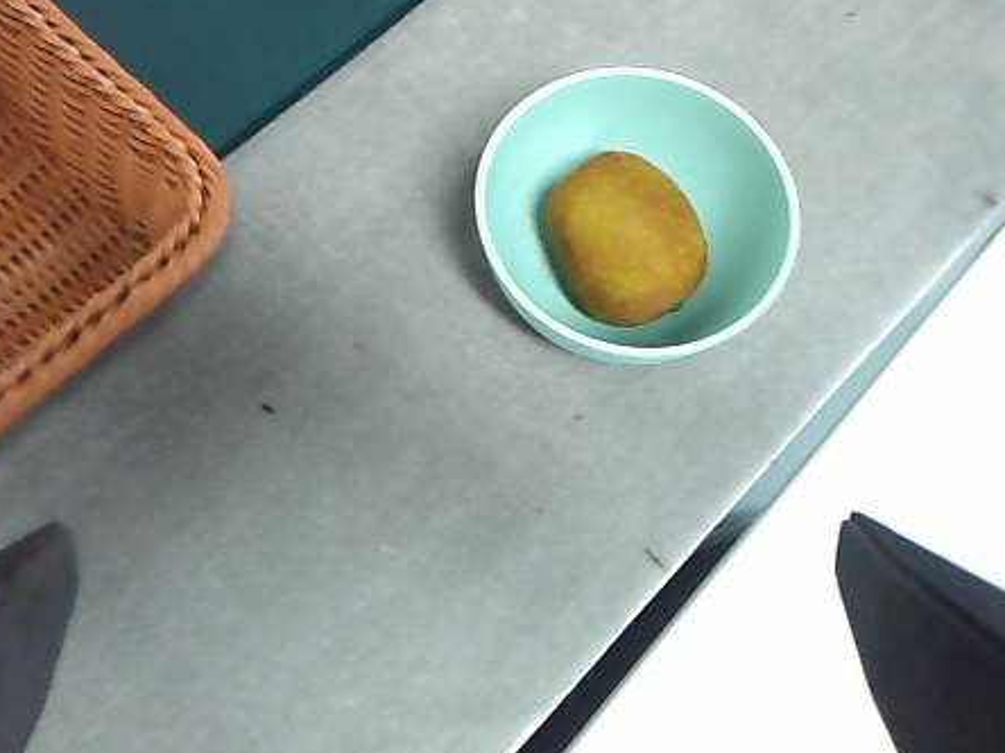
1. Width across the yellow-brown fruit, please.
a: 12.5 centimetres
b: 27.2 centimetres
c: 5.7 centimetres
c
